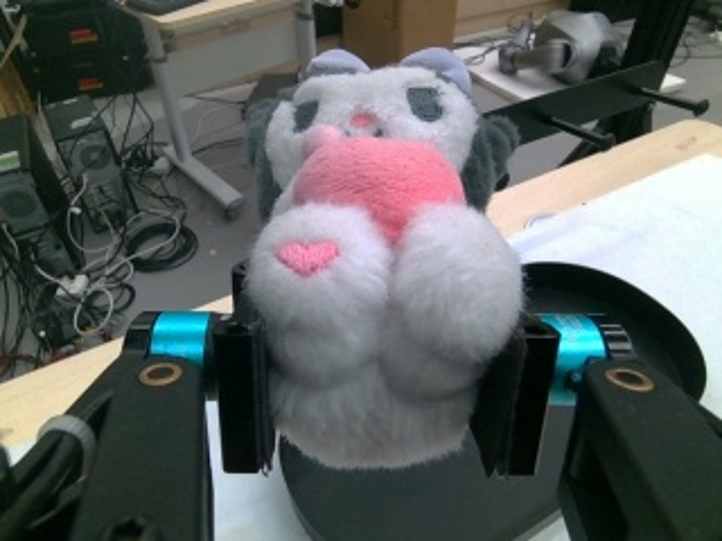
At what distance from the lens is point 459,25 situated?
8.998 feet

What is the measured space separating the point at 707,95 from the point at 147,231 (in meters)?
2.372

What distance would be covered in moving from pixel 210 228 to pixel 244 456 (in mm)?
1585

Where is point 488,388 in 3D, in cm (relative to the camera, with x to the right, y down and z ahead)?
(2.0, 1.9, 8.0)

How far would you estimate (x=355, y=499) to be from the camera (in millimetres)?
296

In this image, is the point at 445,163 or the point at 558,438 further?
the point at 558,438

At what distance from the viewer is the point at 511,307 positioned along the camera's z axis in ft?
0.243

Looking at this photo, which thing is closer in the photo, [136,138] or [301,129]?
[301,129]

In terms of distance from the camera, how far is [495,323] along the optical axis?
2.82 inches

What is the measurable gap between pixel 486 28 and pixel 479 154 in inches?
122.52

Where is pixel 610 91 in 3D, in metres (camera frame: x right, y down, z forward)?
(0.136, -0.099, 0.281)

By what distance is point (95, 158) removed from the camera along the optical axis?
4.579ft

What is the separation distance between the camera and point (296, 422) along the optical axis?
79 mm

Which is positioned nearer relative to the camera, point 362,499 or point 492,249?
point 492,249

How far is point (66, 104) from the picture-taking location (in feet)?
4.883

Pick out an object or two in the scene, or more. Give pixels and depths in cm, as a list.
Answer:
- grey plush toy [380, 260]: 7.4 cm

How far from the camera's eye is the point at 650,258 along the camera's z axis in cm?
46.0

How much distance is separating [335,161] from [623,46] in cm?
248.6
